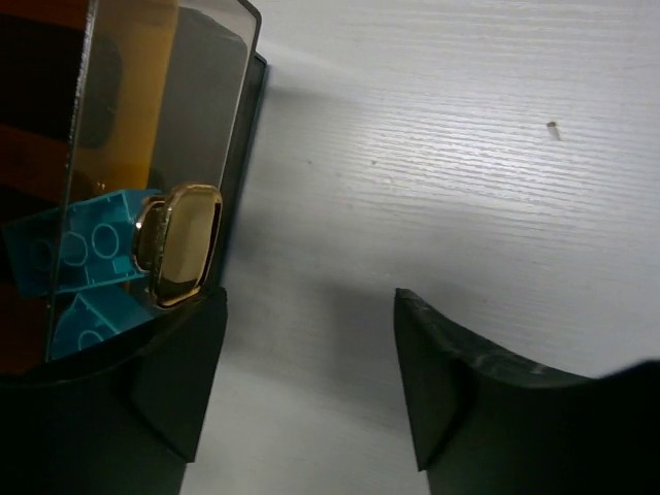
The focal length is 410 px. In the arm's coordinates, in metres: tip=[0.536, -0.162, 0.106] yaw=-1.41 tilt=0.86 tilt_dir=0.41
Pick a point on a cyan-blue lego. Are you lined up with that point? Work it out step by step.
Cyan-blue lego: at (95, 250)
Spot straight below the gripper: (354, 271)
Error right in the picture ≈ -0.069 m
Error up in the picture ≈ 0.017 m
Picture right, in the arm's axes = (cos(yaw), sin(yaw)) = (cos(-1.41), sin(-1.41)) = (0.160, -0.987)
Picture up, in the arm's axes = (-sin(yaw), cos(yaw)) = (0.987, 0.160)
Move = error right × picture right + error up × picture up = -0.069 × (0.160, -0.987) + 0.017 × (0.987, 0.160) = (0.006, 0.071) m
New position = tip + move = (0.536, -0.162) + (0.006, 0.071) = (0.542, -0.091) m
Length of the move = √(0.006² + 0.071²) = 0.071 m
Lined up (within 0.02 m)? 0.071 ≥ 0.02, so no
